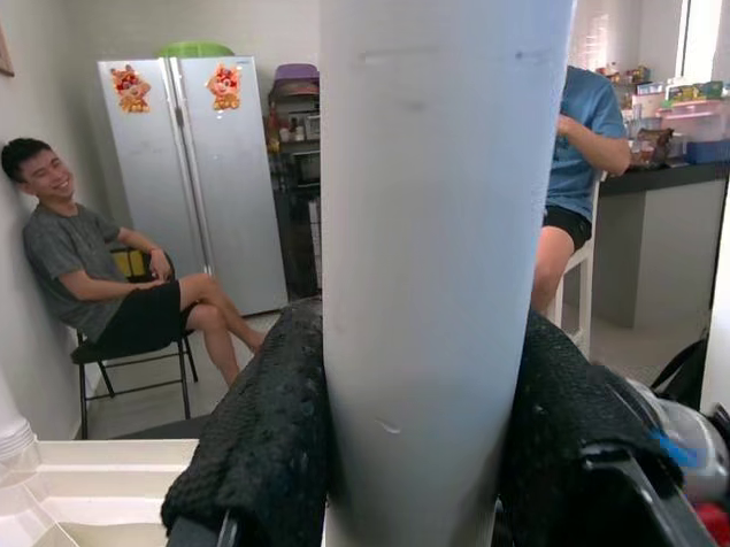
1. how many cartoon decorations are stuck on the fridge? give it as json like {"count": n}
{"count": 2}
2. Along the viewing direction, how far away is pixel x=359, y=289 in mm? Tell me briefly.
61 mm from the camera.
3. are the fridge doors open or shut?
they're shut
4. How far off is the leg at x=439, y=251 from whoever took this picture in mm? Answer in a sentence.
The camera is 57 mm from the leg at x=439, y=251.
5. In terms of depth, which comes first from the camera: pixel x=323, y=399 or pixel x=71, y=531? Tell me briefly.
Pixel x=323, y=399, it seems.
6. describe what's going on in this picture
a gripper with dark textured fingers is holding a big pale cylinder right in front of the camera, in what looks like a kitchen. on the left a smiling man in a grey t-shirt leans against the wall on a chair, near a large silver fridge. on the right someone in a blue t-shirt sits on a white chair by a cluttered counter, mostly hidden behind the cylinder.
